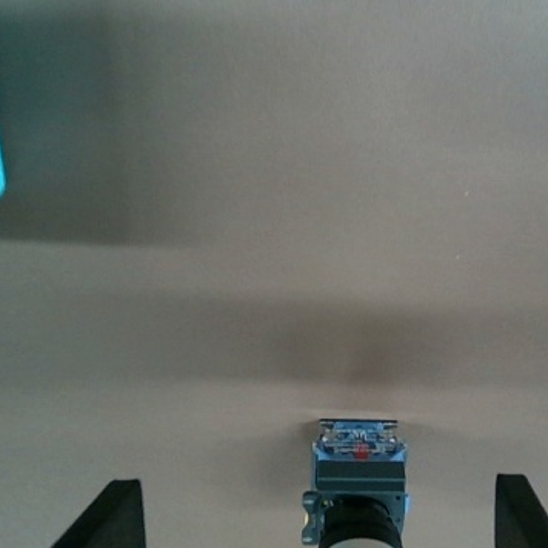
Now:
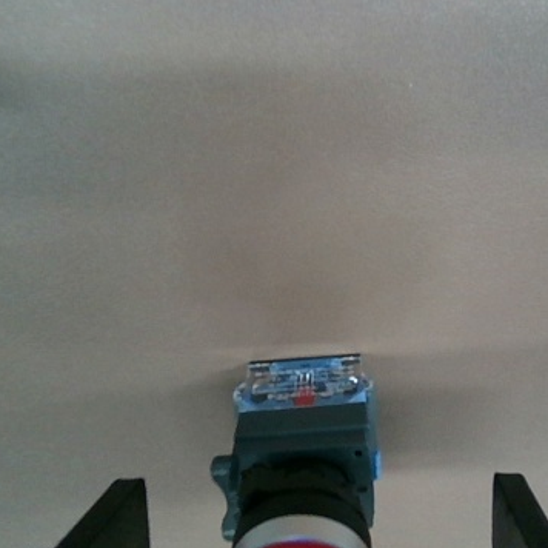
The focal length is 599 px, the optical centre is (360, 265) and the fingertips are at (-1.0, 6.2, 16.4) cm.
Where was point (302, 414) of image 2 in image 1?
[360, 466]
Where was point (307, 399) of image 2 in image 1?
[362, 454]
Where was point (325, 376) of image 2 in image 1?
[374, 437]
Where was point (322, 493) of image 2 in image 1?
[375, 523]
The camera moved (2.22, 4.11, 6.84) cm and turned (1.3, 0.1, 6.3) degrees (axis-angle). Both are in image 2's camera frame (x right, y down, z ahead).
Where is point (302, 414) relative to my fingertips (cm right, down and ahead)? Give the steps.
In image 1: (360, 466)
Lens distortion: small
Corrected for the turn = (360, 466) rotated by (-1.3, -0.1, -6.3) degrees = (382, 480)
Shift in x = 382 - 302 = 80 px
Pixels from centre = 382 - 360 = 22 px
Depth = (focal length · move right - pixels from centre · move ahead) / shift = (599 · 2.22 - 22 · 6.84) / 80 = (1329.78 - 150.48) / 80 = 1179.3 / 80 = 14.7 cm
Right of the camera = (x - centre x) · depth / focal length = (302 - 360) · 14.7 / 599 = -1.4 cm
Down from the camera = (y - centre y) · depth / focal length = (414 - 265) · 14.7 / 599 = 3.7 cm
Offset = (right, down, depth) - fingertips = (-1.4, 3.7, 14.7) - (-1.0, 6.2, 16.4) = (-0.4, -2.5, -1.7) cm
Is that point where the fingertips would close? no
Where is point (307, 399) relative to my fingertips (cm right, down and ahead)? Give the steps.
In image 1: (362, 454)
Lens distortion: small
Corrected for the turn = (362, 454) rotated by (-1.3, -0.1, -6.3) degrees = (383, 468)
Shift in x = 383 - 307 = 76 px
Pixels from centre = 383 - 360 = 23 px
Depth = (focal length · move right - pixels from centre · move ahead) / shift = (599 · 2.22 - 23 · 6.84) / 76 = (1329.78 - 157.32) / 76 = 1172.46 / 76 = 15.4 cm
Right of the camera = (x - centre x) · depth / focal length = (307 - 360) · 15.4 / 599 = -1.4 cm
Down from the camera = (y - centre y) · depth / focal length = (399 - 265) · 15.4 / 599 = 3.4 cm
Offset = (right, down, depth) - fingertips = (-1.4, 3.4, 15.4) - (-1.0, 6.2, 16.4) = (-0.4, -2.8, -1.0) cm
Is that point where the fingertips would close? no
